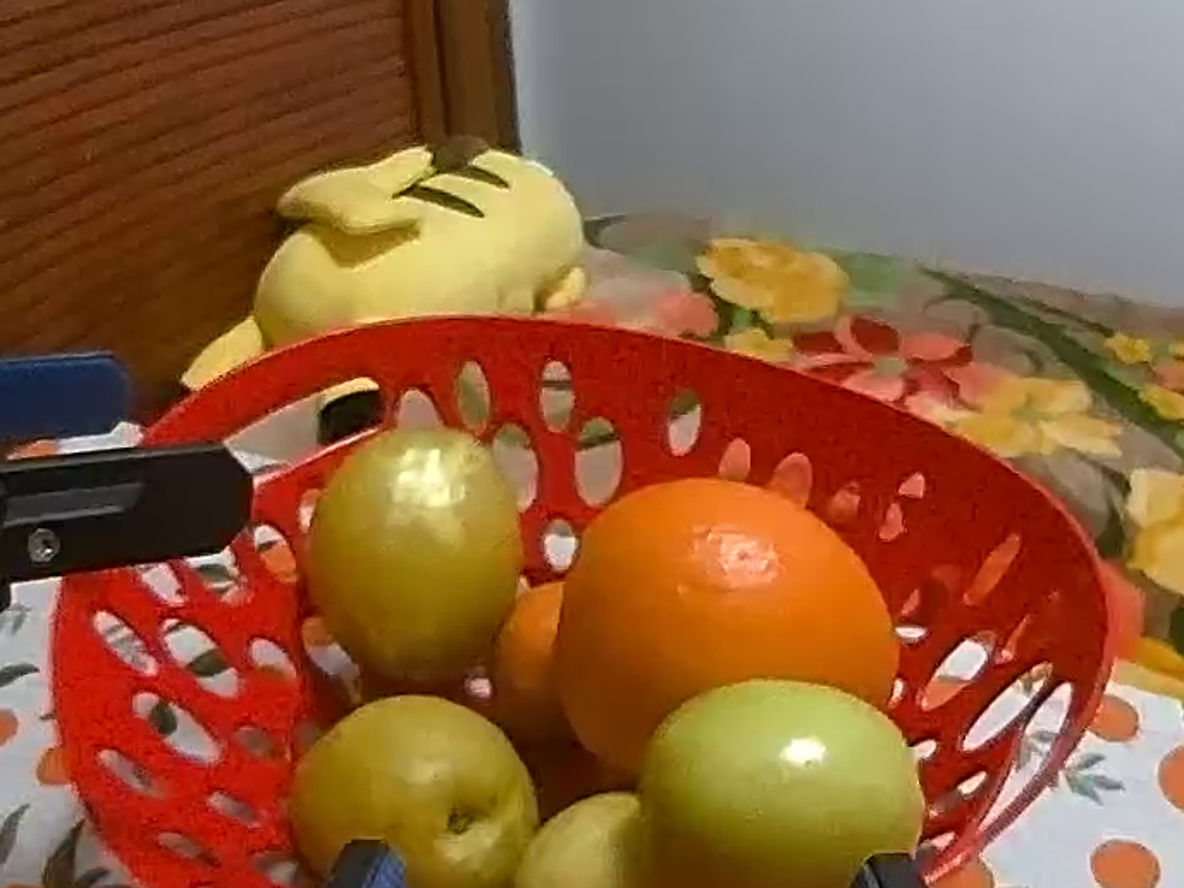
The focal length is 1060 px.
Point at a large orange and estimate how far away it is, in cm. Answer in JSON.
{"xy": [697, 582], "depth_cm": 23.5}
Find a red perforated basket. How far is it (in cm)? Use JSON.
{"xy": [190, 690], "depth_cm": 26.0}
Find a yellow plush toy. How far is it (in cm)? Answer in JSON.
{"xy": [458, 226], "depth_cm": 105.8}
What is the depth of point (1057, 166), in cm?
179.8
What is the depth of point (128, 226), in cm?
89.1
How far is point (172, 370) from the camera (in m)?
0.997
